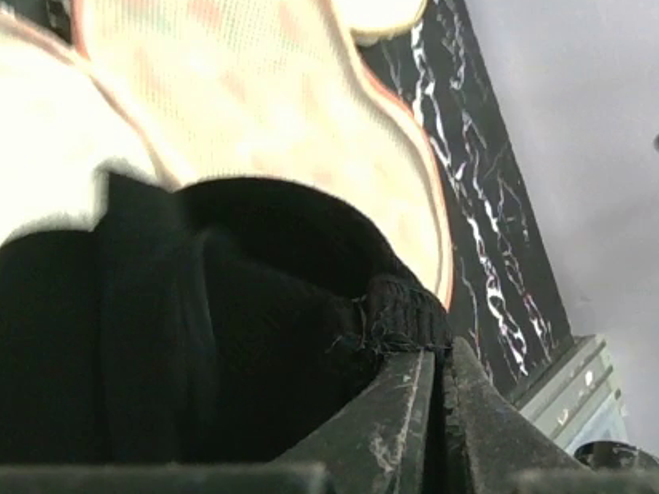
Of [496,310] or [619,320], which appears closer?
[496,310]

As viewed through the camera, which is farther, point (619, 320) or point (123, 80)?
point (619, 320)

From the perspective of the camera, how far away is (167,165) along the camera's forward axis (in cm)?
36.1

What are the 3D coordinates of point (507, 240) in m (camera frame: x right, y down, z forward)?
(0.162, -0.006, 0.611)

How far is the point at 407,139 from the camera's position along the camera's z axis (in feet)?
1.618

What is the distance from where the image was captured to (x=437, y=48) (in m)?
0.595

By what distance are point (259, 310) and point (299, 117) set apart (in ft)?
1.023

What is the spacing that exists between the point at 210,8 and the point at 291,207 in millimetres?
290

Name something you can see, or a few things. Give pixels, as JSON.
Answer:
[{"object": "bra", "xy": [179, 339]}]

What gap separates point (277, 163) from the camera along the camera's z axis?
0.430m

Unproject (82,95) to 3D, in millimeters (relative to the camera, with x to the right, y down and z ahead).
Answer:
(-104, -65, 321)

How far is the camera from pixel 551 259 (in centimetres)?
66.4

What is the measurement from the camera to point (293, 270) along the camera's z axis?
0.507 feet

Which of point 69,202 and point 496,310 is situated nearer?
point 69,202

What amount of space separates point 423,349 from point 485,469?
2.19 inches

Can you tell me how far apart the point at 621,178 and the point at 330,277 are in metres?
0.559

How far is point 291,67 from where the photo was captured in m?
0.445

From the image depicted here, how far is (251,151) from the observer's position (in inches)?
16.44
